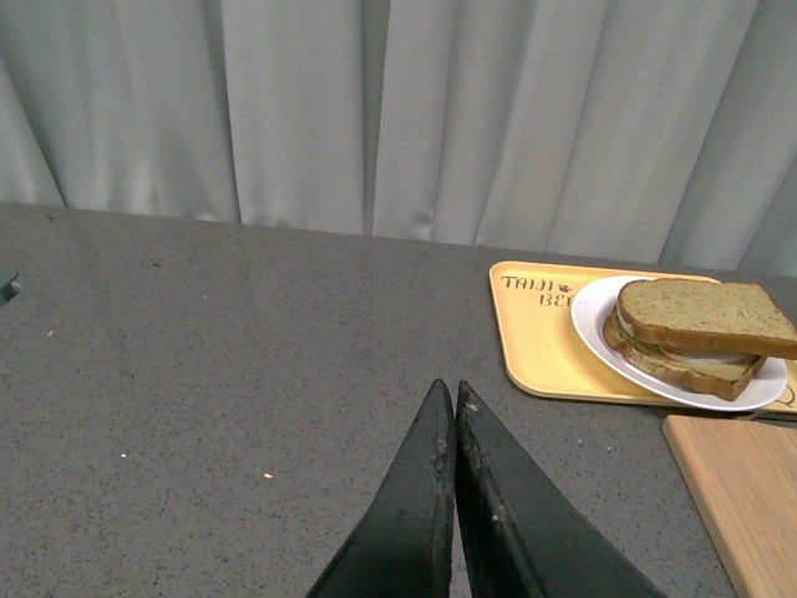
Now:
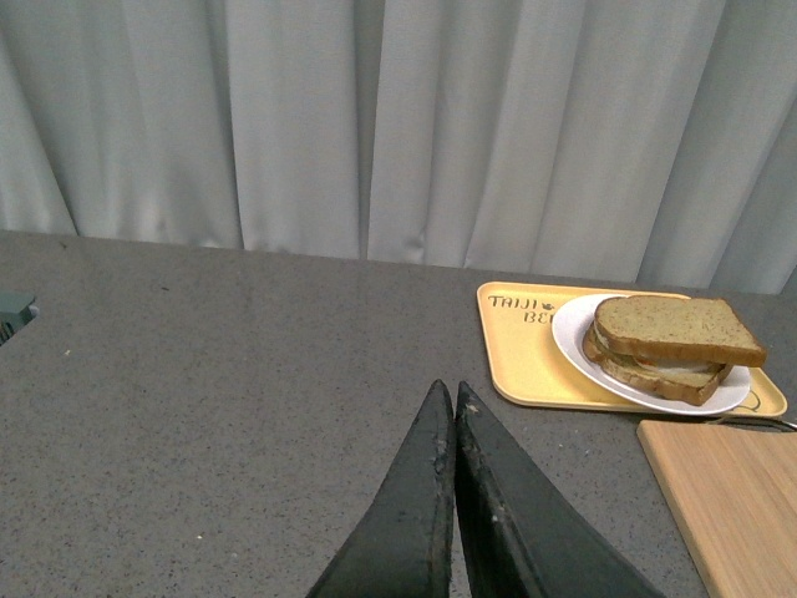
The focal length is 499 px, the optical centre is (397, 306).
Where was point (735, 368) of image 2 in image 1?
[769, 359]
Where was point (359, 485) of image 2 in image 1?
[362, 483]
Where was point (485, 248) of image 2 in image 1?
[498, 225]
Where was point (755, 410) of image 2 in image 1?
[789, 405]
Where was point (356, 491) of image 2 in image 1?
[359, 490]
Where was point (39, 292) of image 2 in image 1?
[22, 267]
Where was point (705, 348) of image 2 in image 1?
[741, 338]
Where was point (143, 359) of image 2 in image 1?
[132, 341]
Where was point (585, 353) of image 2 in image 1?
[606, 340]
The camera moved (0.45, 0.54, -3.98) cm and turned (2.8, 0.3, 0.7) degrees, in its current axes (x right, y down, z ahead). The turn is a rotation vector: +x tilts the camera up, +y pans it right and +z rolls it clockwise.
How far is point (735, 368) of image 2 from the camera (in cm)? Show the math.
Same point in image 1: (769, 359)
Lens distortion: small
Corrected for the turn = (769, 359) rotated by (-2.8, -0.3, -0.7) degrees = (768, 379)
Disparity in x = 768 - 735 = 33 px
Pixels from centre = 768 - 397 = 371 px
Depth = (focal length · move right - pixels from centre · move ahead) / disparity = (499 · 0.45 - 371 · (-3.98)) / 33 = (224.55 - (-1476.58)) / 33 = 1701.13 / 33 = 51.5 cm
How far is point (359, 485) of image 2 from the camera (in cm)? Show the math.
Same point in image 1: (362, 483)
Lens distortion: small
Corrected for the turn = (362, 483) rotated by (-2.8, -0.3, -0.7) degrees = (361, 511)
Disparity in y = 511 - 485 = 26 px
Pixels from centre = 511 - 306 = 205 px
Depth = (focal length · move down - pixels from centre · move ahead) / disparity = (499 · 0.54 - 205 · (-3.98)) / 26 = (269.46 - (-815.9)) / 26 = 1085.36 / 26 = 41.7 cm
